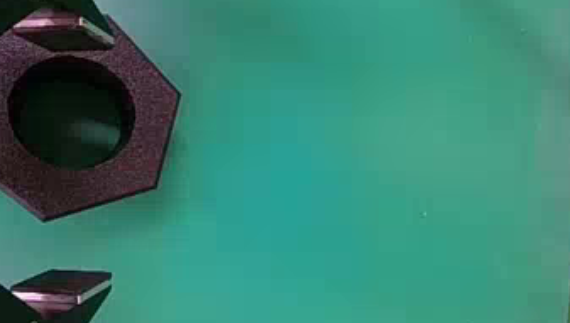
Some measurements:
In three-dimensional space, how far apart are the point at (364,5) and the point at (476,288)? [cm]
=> About 37 centimetres.
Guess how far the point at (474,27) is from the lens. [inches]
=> About 19 inches.
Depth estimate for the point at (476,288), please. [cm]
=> About 46 centimetres.
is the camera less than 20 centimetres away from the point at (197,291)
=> No.
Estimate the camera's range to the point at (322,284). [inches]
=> About 15 inches.
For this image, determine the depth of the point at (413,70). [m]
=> About 0.44 metres.
